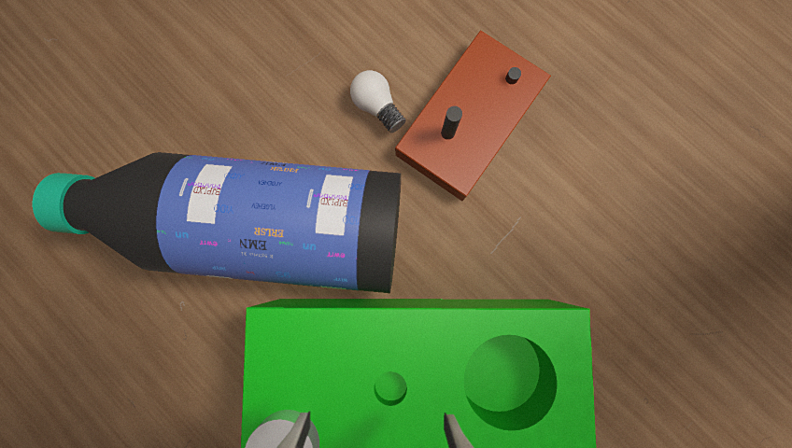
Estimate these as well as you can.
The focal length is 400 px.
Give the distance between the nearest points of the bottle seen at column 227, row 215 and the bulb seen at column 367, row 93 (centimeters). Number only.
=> 3
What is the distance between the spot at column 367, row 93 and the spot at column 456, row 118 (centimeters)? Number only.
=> 5
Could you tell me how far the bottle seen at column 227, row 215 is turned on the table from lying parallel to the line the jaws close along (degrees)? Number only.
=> 4
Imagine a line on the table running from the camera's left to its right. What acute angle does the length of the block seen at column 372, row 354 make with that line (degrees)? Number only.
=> 0
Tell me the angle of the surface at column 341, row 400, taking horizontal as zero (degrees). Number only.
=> 0
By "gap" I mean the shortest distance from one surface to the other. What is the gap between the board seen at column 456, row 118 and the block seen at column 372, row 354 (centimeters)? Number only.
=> 5
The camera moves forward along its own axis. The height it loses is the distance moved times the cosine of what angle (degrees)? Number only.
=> 6
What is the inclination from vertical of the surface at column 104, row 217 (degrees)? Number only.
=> 60
